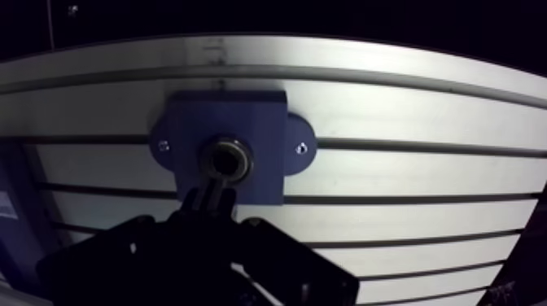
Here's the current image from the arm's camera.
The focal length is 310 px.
How far away does the point at (509,66) sit from the point where this was shot? Tell me briefly.

Looks like 188 mm.

How much distance separates the camera from the point at (274,211)? Tell me briefly.

Depth: 250 mm.

how far between the point at (356,38) and the point at (382,231)
Tell me briefly.

Roughly 167 mm.

Determine the distance from the point at (509,66) to the point at (150,38). Answer in a sentence.

That's roughly 273 mm.

Compute the norm of the vector from the point at (274,211) to the point at (321,87). Answer in a sentence.

They're about 106 mm apart.

Could you estimate how far the point at (356,38) is from the camera? Tell me briefly.

Somewhere near 189 mm.

